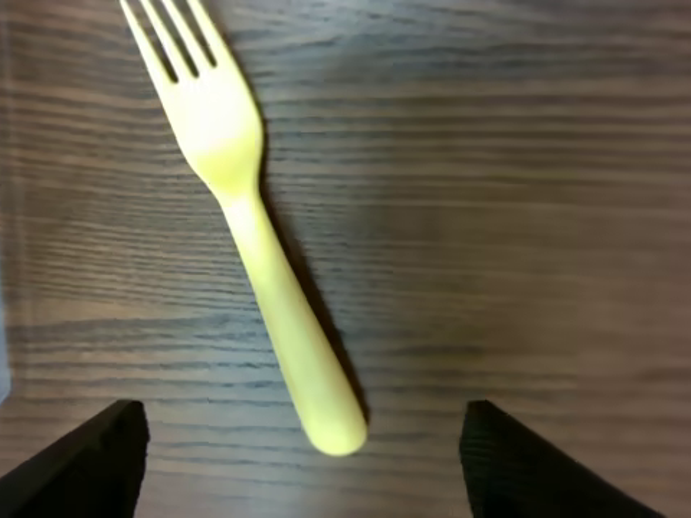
Find the distance between the spot at pixel (16, 38) and the camera. Give it in inches.
5.0 in
how far away is the spot at pixel (422, 394) from the spot at pixel (233, 92)
Give it in inches.
4.6 in
Please tell me whether the spot at pixel (422, 394) or the spot at pixel (660, 207) is farther from the camera.
the spot at pixel (422, 394)
More than 2.2 in between the camera and the spot at pixel (233, 92)? Reply YES or NO.
YES
Find the distance between the spot at pixel (16, 38) and the spot at pixel (511, 472). Give it in inches.
6.5 in
Camera-to-spot at pixel (511, 472) range (inches)?
3.0 in
Let me know the depth of the spot at pixel (452, 184). Give it in inches.
5.5 in
